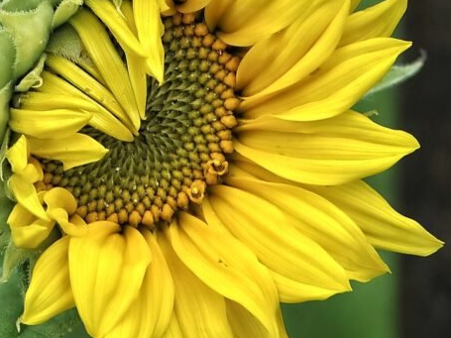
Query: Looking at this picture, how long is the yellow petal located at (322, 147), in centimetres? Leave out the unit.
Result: 5
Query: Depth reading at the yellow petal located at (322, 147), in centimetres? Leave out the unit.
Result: 46
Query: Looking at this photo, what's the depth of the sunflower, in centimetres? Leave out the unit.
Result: 48
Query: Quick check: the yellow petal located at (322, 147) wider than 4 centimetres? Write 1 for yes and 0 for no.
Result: 0
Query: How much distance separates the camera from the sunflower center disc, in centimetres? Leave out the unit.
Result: 49
